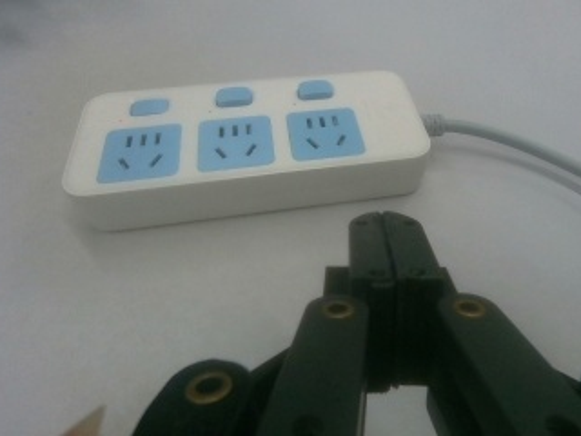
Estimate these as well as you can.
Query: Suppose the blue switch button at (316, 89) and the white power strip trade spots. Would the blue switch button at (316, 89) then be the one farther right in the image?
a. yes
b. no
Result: b.
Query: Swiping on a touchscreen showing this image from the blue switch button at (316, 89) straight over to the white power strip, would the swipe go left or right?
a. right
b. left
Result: b.
